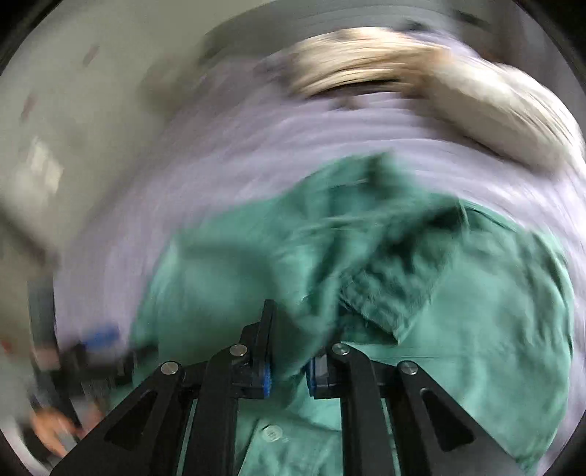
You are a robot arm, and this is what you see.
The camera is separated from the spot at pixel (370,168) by 20.6 cm.
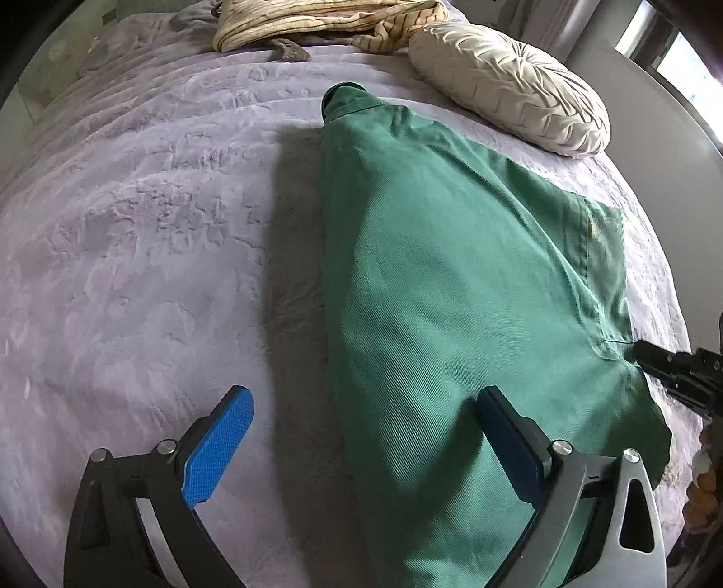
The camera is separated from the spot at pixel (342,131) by 16.1 cm.
